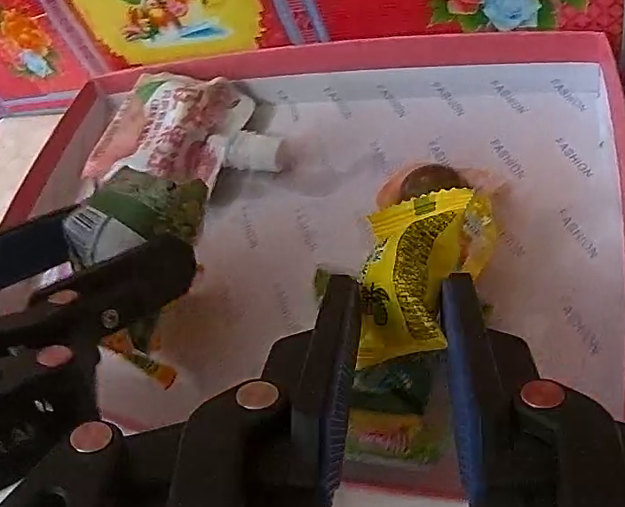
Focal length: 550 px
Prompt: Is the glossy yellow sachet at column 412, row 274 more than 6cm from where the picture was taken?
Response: Yes.

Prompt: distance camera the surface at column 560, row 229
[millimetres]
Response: 180mm.

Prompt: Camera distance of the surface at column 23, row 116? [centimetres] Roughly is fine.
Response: 37cm.

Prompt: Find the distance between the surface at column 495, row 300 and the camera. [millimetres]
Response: 178mm.

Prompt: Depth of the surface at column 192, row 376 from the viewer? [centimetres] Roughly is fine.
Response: 21cm.

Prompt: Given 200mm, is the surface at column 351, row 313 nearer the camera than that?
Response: Yes.

